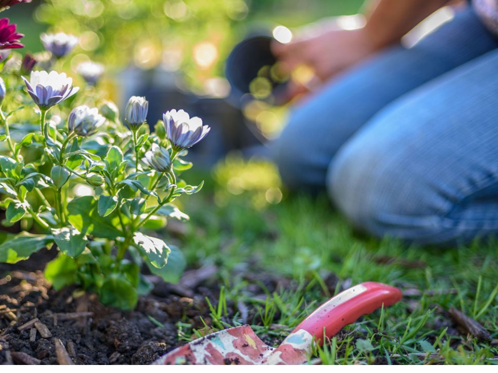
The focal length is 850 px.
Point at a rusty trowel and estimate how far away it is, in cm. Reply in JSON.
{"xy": [295, 341], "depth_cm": 72.1}
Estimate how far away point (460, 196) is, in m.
0.905
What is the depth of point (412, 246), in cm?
94.9
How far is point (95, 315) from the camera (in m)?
0.783
